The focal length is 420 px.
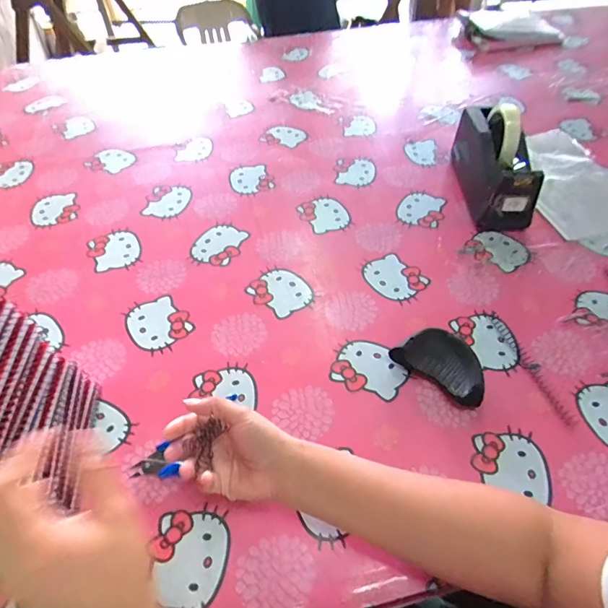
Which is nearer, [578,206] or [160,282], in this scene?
[160,282]

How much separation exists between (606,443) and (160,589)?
0.456 metres

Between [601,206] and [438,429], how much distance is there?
489 mm

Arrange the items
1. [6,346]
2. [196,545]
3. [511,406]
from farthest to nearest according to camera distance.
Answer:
[511,406], [196,545], [6,346]

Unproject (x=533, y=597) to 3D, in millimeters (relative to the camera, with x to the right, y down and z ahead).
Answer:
(167, 213, 303)

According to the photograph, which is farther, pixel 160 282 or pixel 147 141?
pixel 147 141

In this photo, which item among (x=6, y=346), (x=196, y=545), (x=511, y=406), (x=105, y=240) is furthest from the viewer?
(x=105, y=240)

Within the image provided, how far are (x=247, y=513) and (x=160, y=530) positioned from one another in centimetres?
8.1

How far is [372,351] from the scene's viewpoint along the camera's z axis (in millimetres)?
501

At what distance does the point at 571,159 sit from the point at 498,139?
0.199 meters

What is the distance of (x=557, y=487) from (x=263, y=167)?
2.016 ft

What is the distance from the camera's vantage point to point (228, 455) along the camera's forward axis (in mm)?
388

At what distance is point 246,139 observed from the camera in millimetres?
794

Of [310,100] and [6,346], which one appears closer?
[6,346]

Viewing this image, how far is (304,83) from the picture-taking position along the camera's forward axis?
0.929m

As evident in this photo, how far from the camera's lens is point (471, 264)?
1.926ft

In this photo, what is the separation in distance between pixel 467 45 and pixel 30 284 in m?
1.122

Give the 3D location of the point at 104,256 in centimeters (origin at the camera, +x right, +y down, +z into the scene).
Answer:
(-28.8, -6.8, 60.2)

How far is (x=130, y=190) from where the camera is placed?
27.42 inches

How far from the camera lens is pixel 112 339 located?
20.41 inches

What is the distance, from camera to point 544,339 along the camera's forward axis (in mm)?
509

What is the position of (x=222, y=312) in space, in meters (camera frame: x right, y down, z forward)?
(-0.105, 0.011, 0.541)

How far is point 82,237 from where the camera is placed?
2.057 feet
